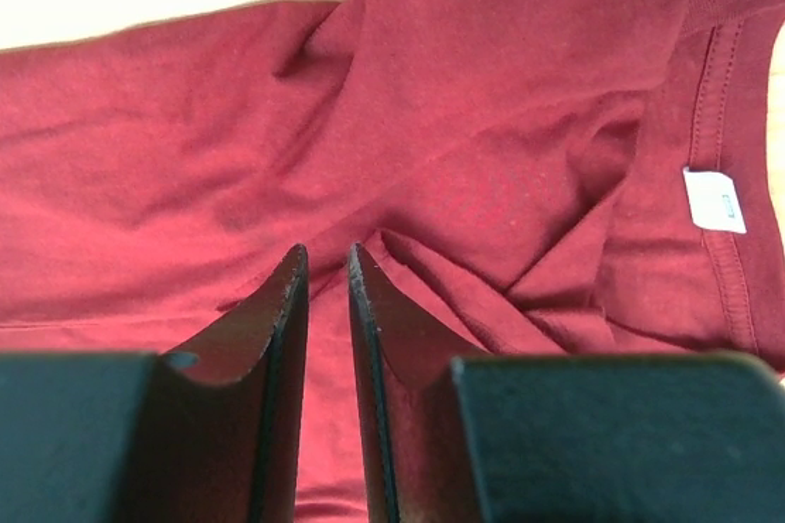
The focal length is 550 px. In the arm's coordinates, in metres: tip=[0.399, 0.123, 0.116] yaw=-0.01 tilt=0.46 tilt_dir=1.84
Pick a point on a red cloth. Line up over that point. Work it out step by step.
Red cloth: at (490, 116)
Spot straight below the gripper: (355, 153)
Gap right in the image: about 0.051 m
Gap up in the image: about 0.016 m
Image right, in the arm's axes = (cos(yaw), sin(yaw)) = (cos(-0.01), sin(-0.01)) = (1.000, -0.010)
Image up, in the arm's axes = (-sin(yaw), cos(yaw)) = (0.010, 1.000)
Move = gap right * image right + gap up * image up = 0.051 * (1.000, -0.010) + 0.016 * (0.010, 1.000) = (0.051, 0.015) m
New position = tip + move = (0.399, 0.123) + (0.051, 0.015) = (0.450, 0.138) m
Distance to move = sqrt(0.051^2 + 0.015^2) = 0.053 m
Lined up already (within 0.02 m)? 0.053 >= 0.02, so no
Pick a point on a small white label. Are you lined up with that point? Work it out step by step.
Small white label: at (710, 190)
Spot straight below the gripper: (355, 153)
Gap right in the image: about 0.140 m
Gap up in the image: about -0.012 m
Image right, in the arm's axes = (cos(yaw), sin(yaw)) = (cos(-0.01), sin(-0.01)) = (1.000, -0.010)
Image up, in the arm's axes = (-sin(yaw), cos(yaw)) = (0.010, 1.000)
Move = gap right * image right + gap up * image up = 0.140 * (1.000, -0.010) + (-0.012) * (0.010, 1.000) = (0.140, -0.013) m
New position = tip + move = (0.399, 0.123) + (0.140, -0.013) = (0.539, 0.110) m
Distance to move = sqrt(0.140^2 + (-0.013)^2) = 0.141 m
Lined up (within 0.02 m)? 0.141 >= 0.02, so no
